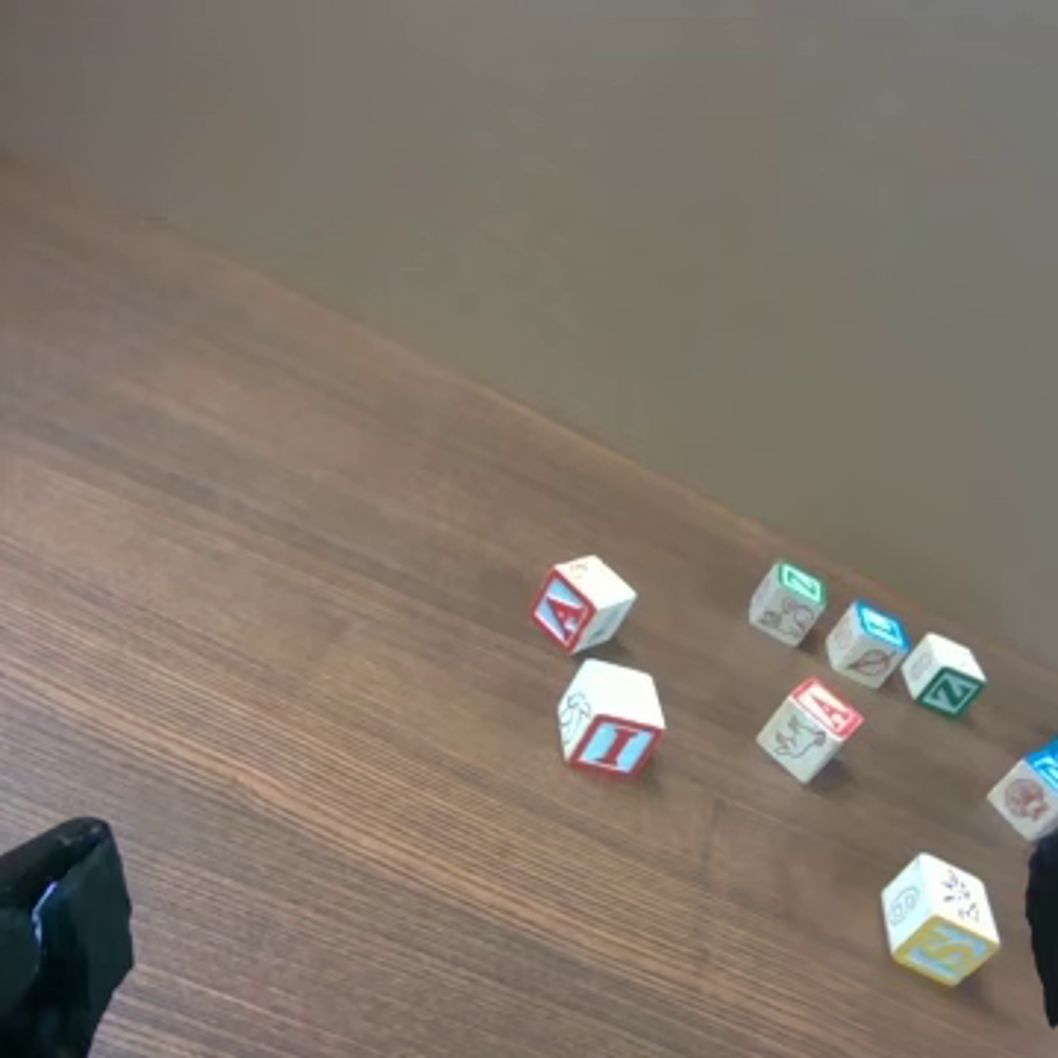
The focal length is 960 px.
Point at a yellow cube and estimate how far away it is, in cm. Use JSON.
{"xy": [941, 918], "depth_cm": 34.4}
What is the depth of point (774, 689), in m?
0.47
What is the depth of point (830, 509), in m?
0.63
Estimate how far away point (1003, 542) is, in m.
0.63
